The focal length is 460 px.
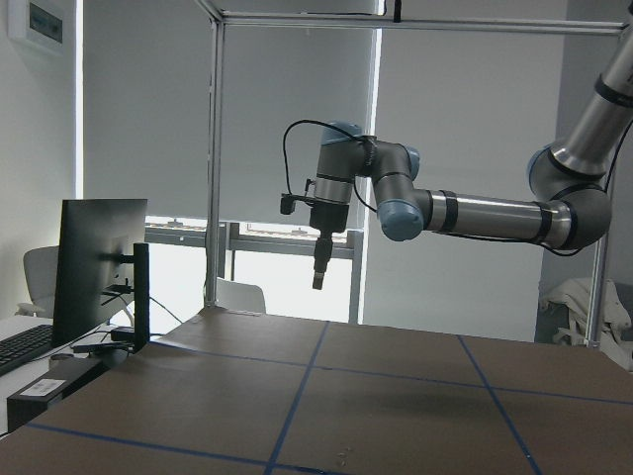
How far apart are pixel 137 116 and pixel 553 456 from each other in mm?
2633

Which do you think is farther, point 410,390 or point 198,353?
point 198,353

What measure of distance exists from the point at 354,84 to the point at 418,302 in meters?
1.28

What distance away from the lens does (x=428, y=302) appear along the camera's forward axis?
255.6 centimetres

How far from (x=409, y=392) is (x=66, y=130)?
97.44 inches

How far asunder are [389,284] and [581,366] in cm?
140.4

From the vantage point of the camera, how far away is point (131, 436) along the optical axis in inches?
28.15

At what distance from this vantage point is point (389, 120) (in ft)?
8.28

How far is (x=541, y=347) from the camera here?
1.35m

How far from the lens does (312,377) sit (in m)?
1.00

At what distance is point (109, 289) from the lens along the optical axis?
46.96 inches

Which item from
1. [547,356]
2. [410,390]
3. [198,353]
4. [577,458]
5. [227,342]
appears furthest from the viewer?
[547,356]

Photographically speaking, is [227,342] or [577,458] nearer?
[577,458]

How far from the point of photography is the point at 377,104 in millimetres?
2524

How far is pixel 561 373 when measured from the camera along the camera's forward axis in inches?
44.99

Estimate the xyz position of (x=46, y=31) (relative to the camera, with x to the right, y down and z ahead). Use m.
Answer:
(-1.377, -1.064, 2.332)

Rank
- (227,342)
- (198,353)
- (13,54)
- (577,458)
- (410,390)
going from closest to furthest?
1. (577,458)
2. (410,390)
3. (198,353)
4. (227,342)
5. (13,54)

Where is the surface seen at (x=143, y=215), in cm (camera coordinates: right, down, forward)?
(-53.9, -7.6, 143.4)

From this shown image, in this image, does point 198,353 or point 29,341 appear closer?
point 198,353

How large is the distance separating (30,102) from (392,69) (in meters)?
1.88

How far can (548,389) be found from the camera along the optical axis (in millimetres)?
1034

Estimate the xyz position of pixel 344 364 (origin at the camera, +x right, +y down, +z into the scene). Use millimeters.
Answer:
(67, 297, 1090)

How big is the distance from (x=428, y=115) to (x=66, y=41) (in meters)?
2.03
